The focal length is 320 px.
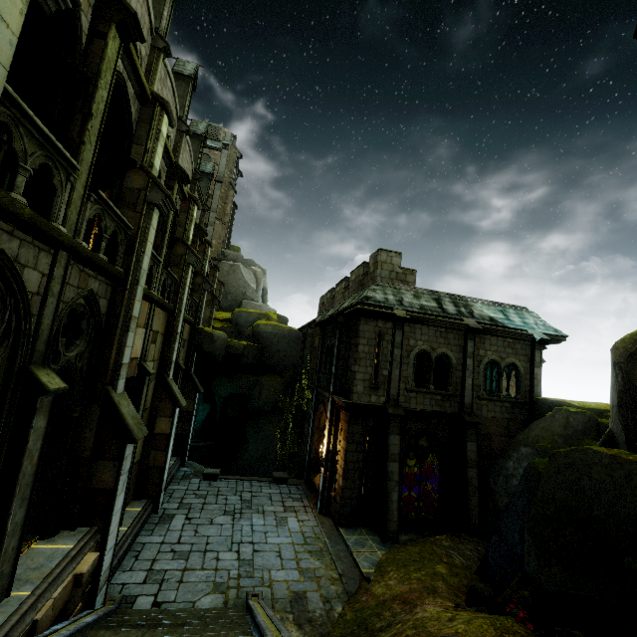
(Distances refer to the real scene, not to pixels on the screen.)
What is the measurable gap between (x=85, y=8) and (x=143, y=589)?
14.3 m

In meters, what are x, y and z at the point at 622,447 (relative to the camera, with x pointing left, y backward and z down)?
(-7.46, -7.82, 3.16)

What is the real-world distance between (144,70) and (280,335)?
1855 centimetres

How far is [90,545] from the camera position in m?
7.45

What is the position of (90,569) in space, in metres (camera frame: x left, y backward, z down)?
(4.97, -6.93, 5.47)

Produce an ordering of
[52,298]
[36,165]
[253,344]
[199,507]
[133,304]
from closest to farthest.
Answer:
1. [36,165]
2. [52,298]
3. [133,304]
4. [199,507]
5. [253,344]

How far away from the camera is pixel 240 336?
27.8 m

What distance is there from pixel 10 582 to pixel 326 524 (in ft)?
37.4

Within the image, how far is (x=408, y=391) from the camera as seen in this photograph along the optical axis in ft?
47.5

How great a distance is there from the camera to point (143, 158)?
9180 mm

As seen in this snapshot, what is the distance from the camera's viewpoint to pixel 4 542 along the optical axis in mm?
5234

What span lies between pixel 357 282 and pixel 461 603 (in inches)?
590

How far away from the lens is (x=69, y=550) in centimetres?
693

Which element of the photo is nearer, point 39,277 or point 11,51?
point 11,51

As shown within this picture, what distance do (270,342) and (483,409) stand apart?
17.0 m

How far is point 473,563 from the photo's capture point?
1110 cm

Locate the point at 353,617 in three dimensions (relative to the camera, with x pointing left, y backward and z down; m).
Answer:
(-0.98, -8.84, 8.30)

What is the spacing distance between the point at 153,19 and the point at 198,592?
23913 millimetres

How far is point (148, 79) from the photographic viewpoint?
15617 mm

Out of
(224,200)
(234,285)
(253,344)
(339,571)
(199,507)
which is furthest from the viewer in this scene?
(224,200)

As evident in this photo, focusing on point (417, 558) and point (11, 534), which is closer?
point (11, 534)

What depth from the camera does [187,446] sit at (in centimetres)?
1939

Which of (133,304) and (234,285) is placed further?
(234,285)
